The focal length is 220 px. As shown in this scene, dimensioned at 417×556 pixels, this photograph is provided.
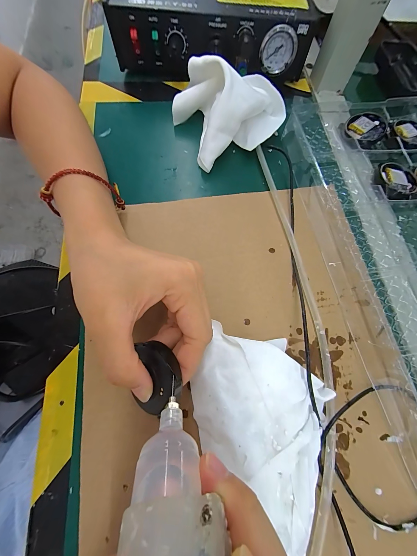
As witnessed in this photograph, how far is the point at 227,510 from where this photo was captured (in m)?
0.073

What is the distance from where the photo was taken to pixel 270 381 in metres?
0.150

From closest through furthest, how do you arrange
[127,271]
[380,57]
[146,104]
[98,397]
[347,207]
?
[127,271]
[98,397]
[347,207]
[146,104]
[380,57]

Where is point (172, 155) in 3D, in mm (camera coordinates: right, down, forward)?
(-41, -142, 258)

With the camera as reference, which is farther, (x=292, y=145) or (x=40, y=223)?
(x=40, y=223)

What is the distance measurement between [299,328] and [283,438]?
0.083 m

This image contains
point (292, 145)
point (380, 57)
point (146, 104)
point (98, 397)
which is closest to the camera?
point (98, 397)

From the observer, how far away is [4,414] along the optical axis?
0.232 meters

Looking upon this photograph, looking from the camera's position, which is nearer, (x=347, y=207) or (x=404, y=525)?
(x=404, y=525)

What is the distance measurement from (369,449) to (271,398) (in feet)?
0.294

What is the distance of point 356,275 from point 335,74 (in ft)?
0.884

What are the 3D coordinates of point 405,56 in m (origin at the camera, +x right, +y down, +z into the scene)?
(0.297, -0.332, 0.323)

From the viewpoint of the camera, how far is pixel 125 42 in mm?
267

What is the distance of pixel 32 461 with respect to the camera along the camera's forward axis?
0.219 metres

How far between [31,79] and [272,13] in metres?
0.268

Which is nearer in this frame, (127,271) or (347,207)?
(127,271)

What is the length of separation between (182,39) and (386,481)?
47.2 centimetres

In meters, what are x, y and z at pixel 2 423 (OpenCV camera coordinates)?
(-0.214, 0.153, 0.228)

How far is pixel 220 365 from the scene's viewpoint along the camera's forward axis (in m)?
0.154

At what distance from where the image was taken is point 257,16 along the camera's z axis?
248 mm

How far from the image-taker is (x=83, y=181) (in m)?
0.171

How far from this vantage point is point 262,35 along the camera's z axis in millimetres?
258

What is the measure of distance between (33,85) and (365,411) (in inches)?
15.21
